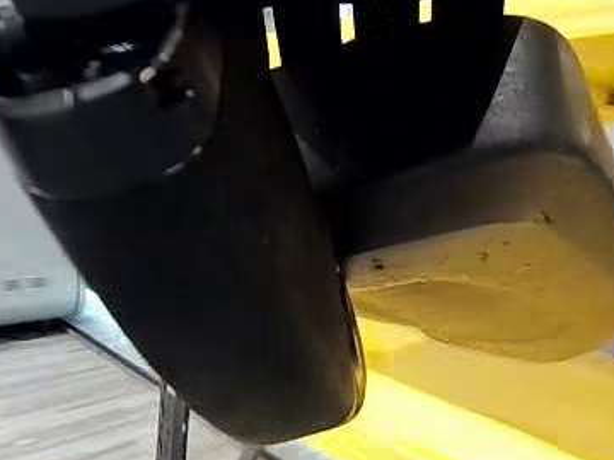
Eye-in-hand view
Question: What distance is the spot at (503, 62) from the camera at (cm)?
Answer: 8.1 cm.

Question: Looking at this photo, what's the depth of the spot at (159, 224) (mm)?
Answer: 63 mm.

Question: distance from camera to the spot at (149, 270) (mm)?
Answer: 68 mm.

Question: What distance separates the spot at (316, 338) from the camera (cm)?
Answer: 8.5 cm.

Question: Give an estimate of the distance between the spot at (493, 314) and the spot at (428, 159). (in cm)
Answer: 4.5 cm.

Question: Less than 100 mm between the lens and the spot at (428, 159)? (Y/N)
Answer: Y.

